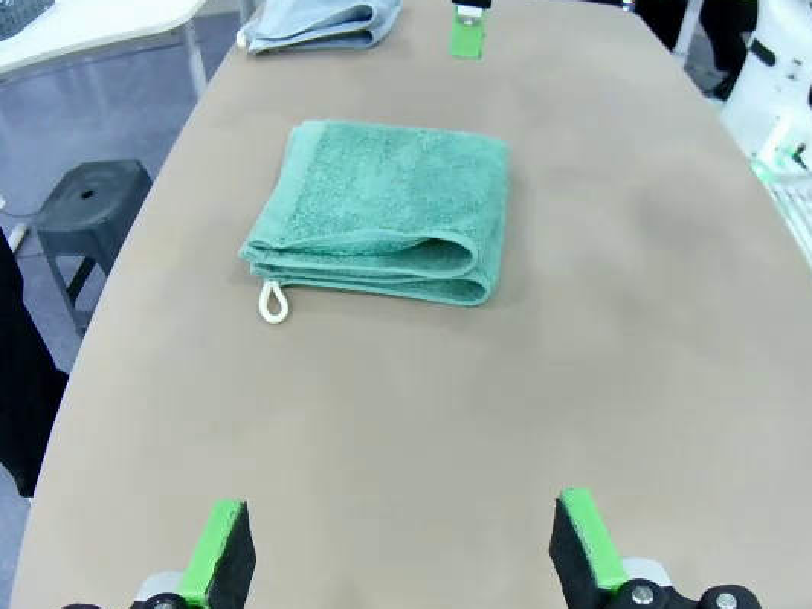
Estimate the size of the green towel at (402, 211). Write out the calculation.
Actual span ≈ 17.4 cm
Opposite edges: (271, 197), (504, 223)
Span in the image = √((504 − 271)² + (223 − 197)²) = 234 px
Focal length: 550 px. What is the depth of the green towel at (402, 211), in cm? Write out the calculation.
Depth = focal length × actual span ÷ span in the image = 550 × 17.4 ÷ 234 = 40.9 cm
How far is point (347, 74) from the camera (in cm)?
55.6
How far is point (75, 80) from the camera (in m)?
2.413
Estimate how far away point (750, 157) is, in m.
0.702
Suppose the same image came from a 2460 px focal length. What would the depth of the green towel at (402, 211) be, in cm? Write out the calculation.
Depth = focal length × actual span ÷ span in the image = 2460 × 17.4 ÷ 234 = 182.9 cm
